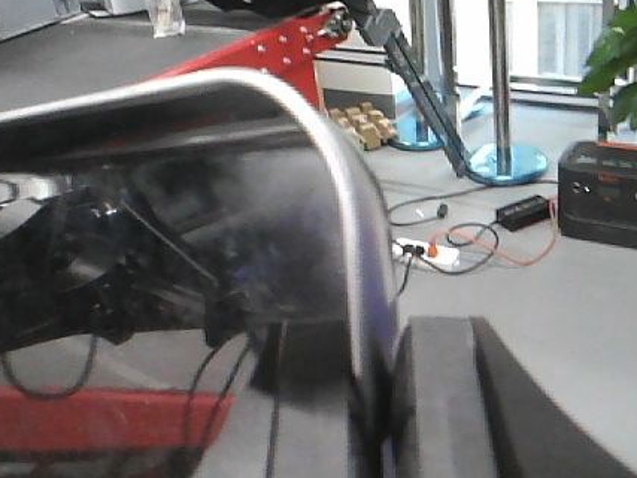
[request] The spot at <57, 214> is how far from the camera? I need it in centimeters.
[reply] 20.5
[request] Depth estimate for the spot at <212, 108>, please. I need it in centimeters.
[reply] 15.8
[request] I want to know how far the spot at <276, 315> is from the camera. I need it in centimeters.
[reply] 16.9
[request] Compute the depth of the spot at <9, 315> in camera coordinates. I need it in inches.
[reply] 9.5
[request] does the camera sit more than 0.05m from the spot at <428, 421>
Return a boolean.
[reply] True
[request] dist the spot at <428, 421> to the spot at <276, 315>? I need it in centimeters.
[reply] 7.9
